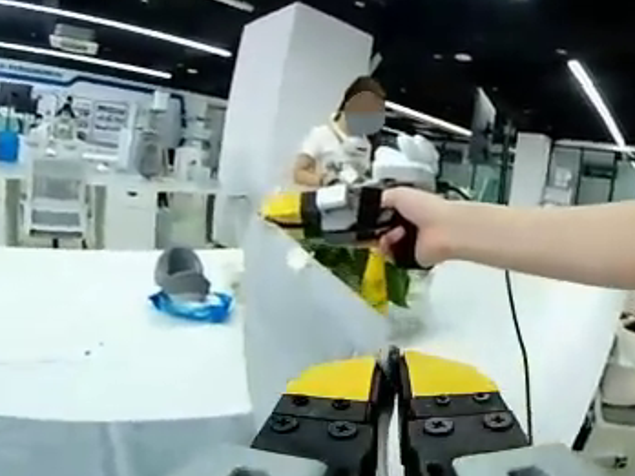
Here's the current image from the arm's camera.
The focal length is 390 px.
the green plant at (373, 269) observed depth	75 cm
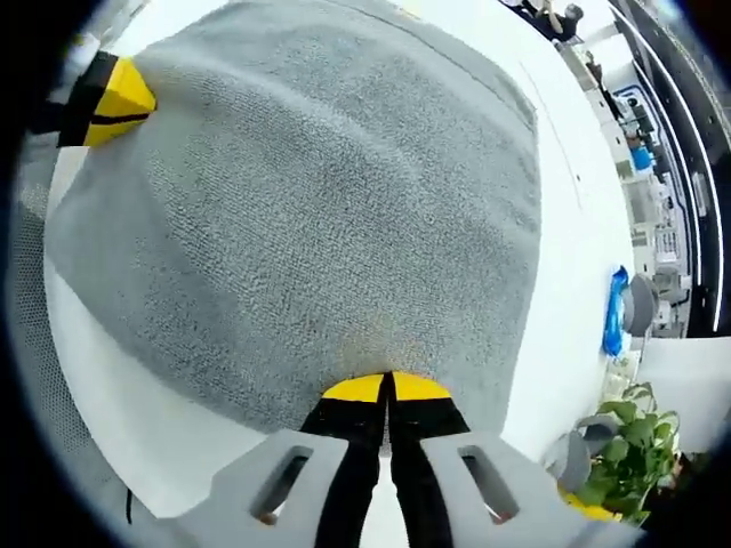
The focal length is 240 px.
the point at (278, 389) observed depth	9 cm
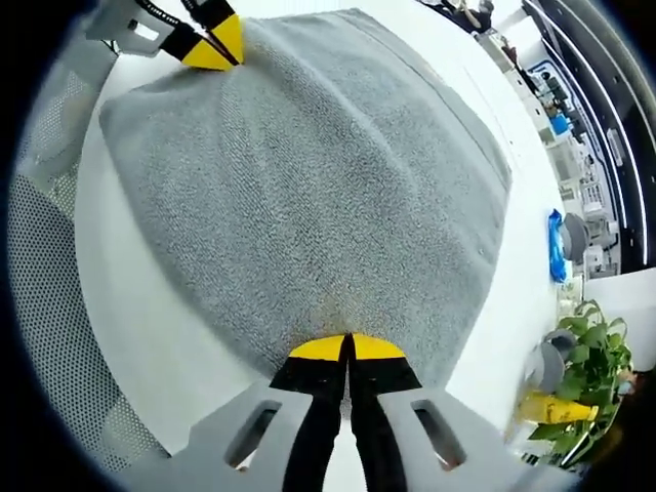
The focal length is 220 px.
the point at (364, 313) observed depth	12 cm
